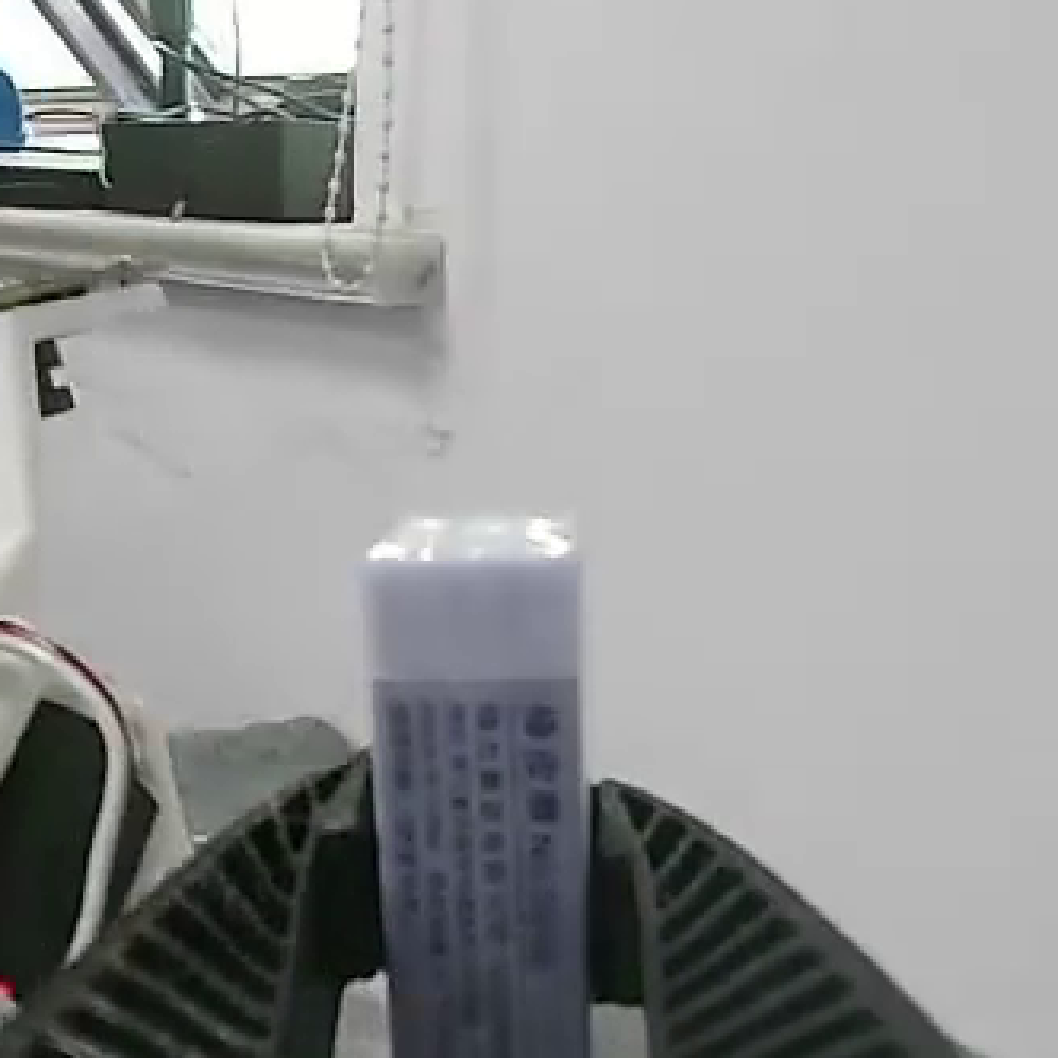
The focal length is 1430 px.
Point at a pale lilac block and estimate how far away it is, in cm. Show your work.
Pixel: (479, 705)
Edge pixels: (384, 901), (584, 893)
Span in the image = sqrt((584 - 384)^2 + (901 - 893)^2) = 200 px
Actual span: about 1.6 cm
Distance from the camera = focal length * actual span / span in the image = 1430 * 1.6 / 200 = 11.4 cm
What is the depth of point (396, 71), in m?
0.664
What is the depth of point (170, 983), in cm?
9.4
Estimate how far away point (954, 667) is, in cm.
50.2
